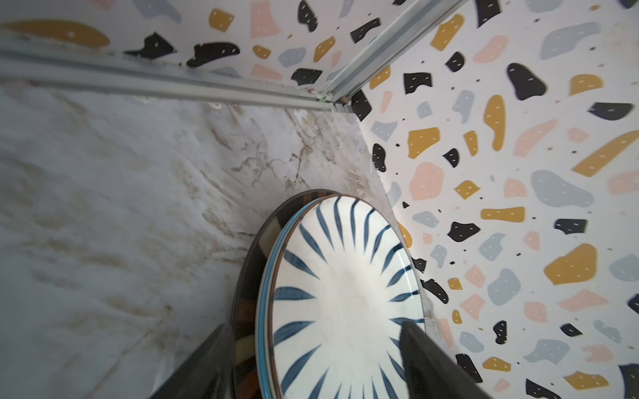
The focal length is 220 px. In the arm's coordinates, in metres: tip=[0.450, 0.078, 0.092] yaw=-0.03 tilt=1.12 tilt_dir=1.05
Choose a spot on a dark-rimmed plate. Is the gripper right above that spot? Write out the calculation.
Dark-rimmed plate: pixel (249, 310)
Spot straight below the gripper: (243, 336)
Gap right in the image ≈ 0.002 m
Gap up in the image ≈ 0.013 m
Image right, in the arm's axes = (cos(yaw), sin(yaw)) = (cos(-0.03), sin(-0.03)) = (1.000, -0.030)
Image up, in the arm's axes = (-sin(yaw), cos(yaw)) = (0.030, 1.000)
Move = gap right · image right + gap up · image up = 0.002 · (1.000, -0.030) + 0.013 · (0.030, 1.000) = (0.002, 0.013) m
Goal = tip + move = (0.450, 0.078) + (0.002, 0.013) = (0.452, 0.091) m
Distance to move = √(0.002² + 0.013²) = 0.013 m
Lined up (within 0.02 m)? 0.013 < 0.02, so yes
